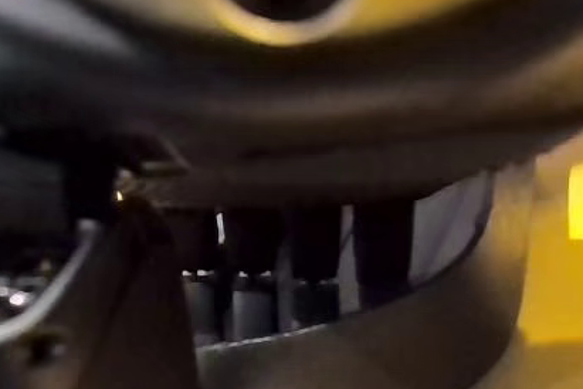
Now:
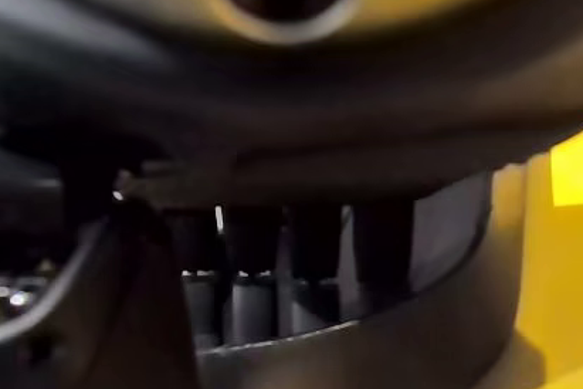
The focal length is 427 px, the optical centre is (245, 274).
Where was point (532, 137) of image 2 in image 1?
on the gripper
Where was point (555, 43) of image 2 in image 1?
on the gripper
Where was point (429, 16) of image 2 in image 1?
on the gripper
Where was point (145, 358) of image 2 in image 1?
on the gripper
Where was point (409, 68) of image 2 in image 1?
on the gripper
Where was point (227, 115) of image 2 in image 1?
on the gripper
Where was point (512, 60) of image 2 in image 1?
on the gripper
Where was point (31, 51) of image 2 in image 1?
on the gripper
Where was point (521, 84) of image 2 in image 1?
on the gripper
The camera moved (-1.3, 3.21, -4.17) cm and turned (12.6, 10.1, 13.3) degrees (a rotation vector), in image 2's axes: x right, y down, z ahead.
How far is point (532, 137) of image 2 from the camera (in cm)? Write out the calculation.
In image 1: it moves with the camera, so can't triangulate
Depth by eye ≈ 5.7 cm
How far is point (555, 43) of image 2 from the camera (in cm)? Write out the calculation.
In image 1: it moves with the camera, so can't triangulate
Depth by eye ≈ 4.7 cm
